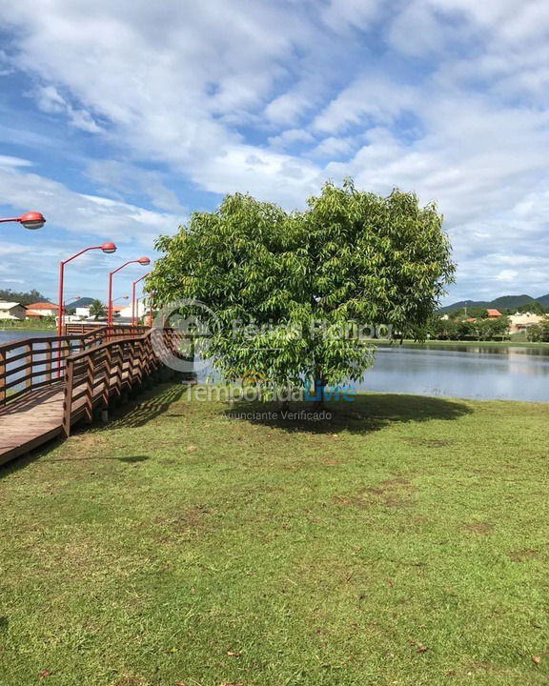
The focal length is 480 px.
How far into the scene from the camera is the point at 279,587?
3.75 metres

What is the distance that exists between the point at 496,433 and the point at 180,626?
8.48 metres

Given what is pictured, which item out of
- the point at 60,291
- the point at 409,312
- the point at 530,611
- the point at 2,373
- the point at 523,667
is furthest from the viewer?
the point at 60,291

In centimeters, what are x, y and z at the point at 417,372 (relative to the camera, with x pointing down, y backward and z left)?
(174, -2881, -859)

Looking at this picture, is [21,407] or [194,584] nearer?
[194,584]

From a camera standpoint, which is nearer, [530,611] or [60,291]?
[530,611]

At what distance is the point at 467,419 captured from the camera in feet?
37.9

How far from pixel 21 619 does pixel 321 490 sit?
3.66m

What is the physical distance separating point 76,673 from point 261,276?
271 inches

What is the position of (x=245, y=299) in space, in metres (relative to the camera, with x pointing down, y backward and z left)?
(-0.84, -9.30, 0.56)

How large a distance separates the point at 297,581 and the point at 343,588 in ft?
1.19

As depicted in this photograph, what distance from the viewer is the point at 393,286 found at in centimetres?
1023

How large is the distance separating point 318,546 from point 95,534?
2142mm

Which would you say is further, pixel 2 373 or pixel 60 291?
pixel 60 291

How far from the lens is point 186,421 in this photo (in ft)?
34.4

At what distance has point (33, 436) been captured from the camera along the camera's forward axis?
7.38 m

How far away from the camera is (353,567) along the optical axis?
161 inches

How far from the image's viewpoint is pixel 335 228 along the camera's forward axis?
9703 mm

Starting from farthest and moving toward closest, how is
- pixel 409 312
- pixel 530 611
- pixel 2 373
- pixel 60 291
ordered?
pixel 60 291 > pixel 409 312 > pixel 2 373 > pixel 530 611

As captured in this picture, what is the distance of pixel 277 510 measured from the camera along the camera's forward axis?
5.40 meters

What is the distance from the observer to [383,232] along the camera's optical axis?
10531 mm

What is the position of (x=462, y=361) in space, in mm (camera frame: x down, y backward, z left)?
(1485, -38438, -15045)

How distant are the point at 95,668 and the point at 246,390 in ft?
37.7
